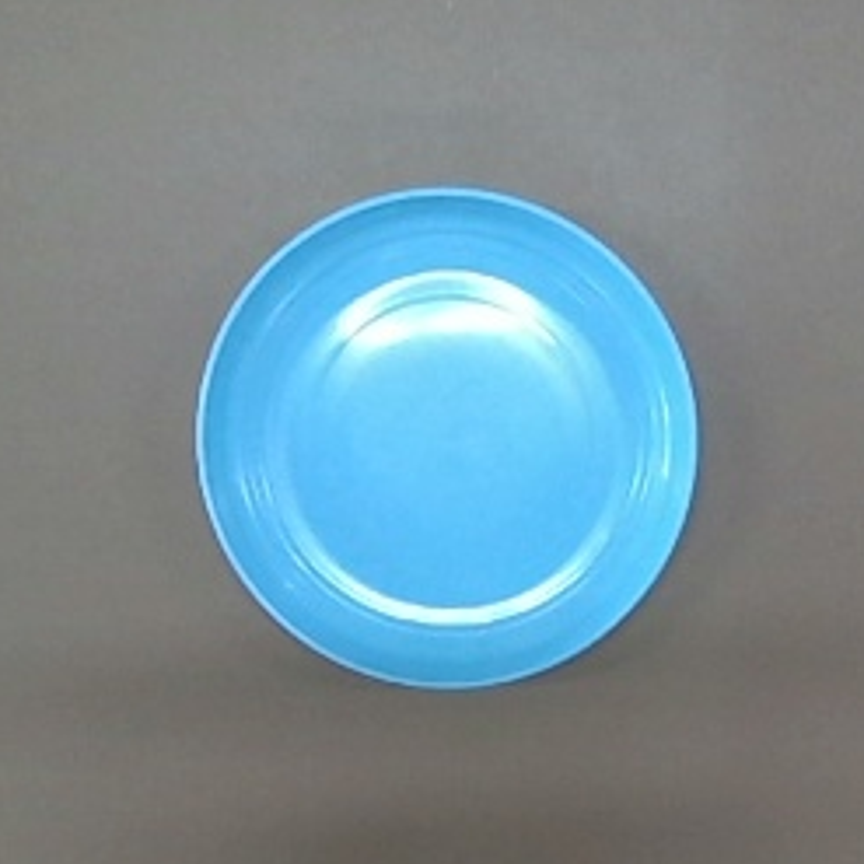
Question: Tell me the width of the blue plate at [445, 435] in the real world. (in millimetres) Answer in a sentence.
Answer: From the image, the width of the blue plate at [445, 435] is estimated at 197 millimetres.

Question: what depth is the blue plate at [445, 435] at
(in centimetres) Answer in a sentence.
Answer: The estimated depth of the blue plate at [445, 435] from the camera is 55.4 centimetres.

